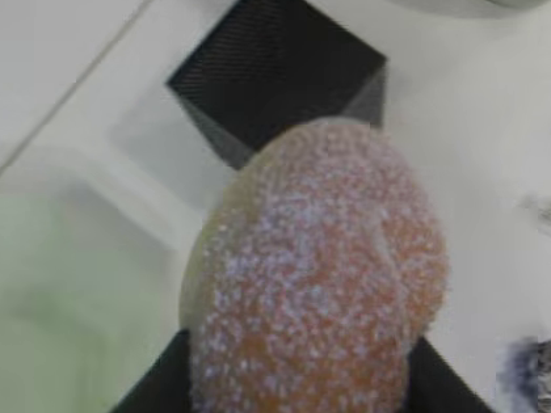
Prompt: What's the camera's distance to point (x=248, y=392)? [inches] No need to be exact.
Response: 3 in

Prompt: Report the depth value at point (x=406, y=146). [inches] No need to be exact.
Response: 15 in

Prompt: What distance is there between point (x=462, y=97) and point (x=248, y=392)? [inches] No need to be exact.
Response: 13 in

Prompt: How far is point (x=63, y=312) from me, looking through this camera? [inches] No need to be exact.
Response: 15 in

